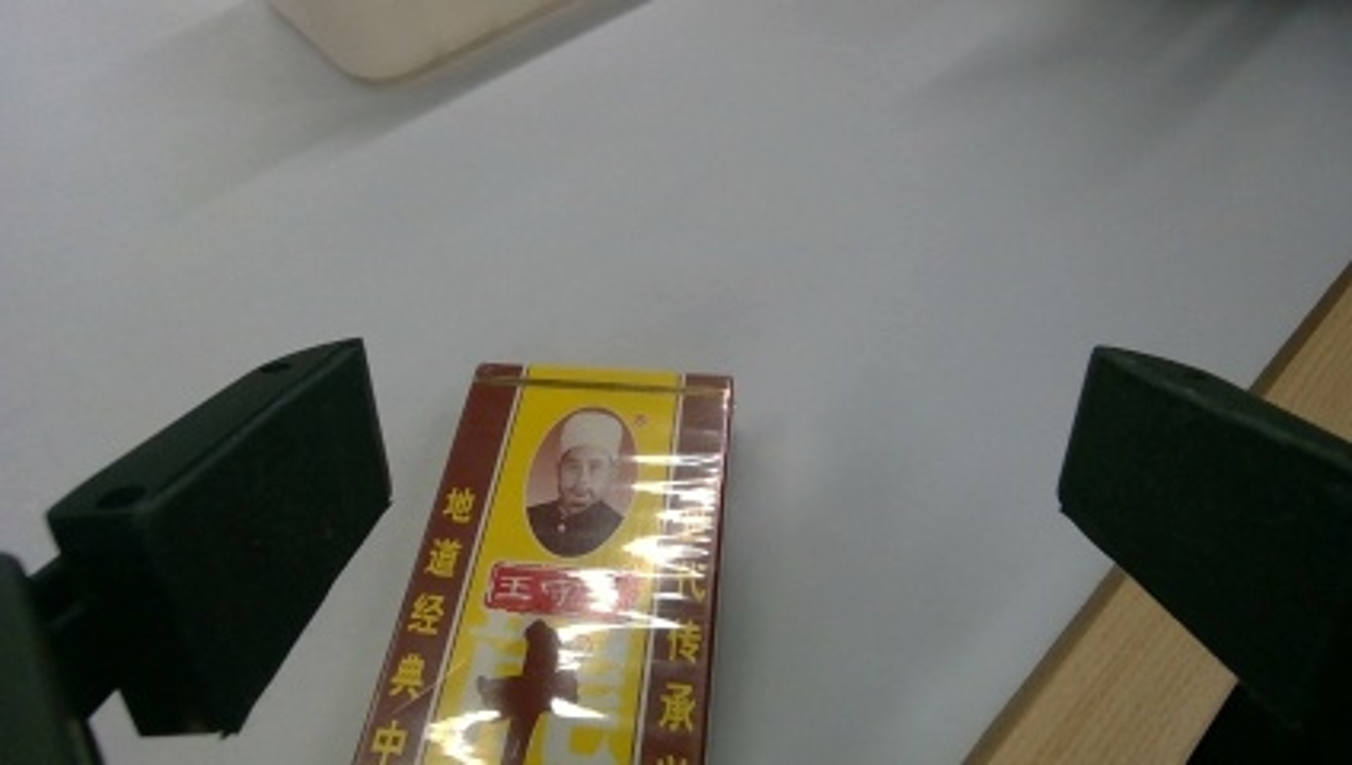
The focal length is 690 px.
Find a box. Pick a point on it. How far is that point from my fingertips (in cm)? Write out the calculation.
Where the fingertips would meet: pixel (737, 395), depth: about 11.2 cm
Box: pixel (550, 655), depth: about 12.1 cm
Ahead = object depth - fingertip depth = 12.1 - 11.2 = 0.9 cm
Right of the fingertips: about -3.2 cm
Down from the fingertips: about 4.6 cm
Straight-line distance = sqrt(ahead^2 + right^2 + down^2) = sqrt(0.9^2 + (-3.2)^2 + 4.6^2) = 5.7 cm
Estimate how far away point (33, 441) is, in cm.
18.3
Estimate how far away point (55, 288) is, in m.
0.22
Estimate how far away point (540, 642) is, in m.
0.12
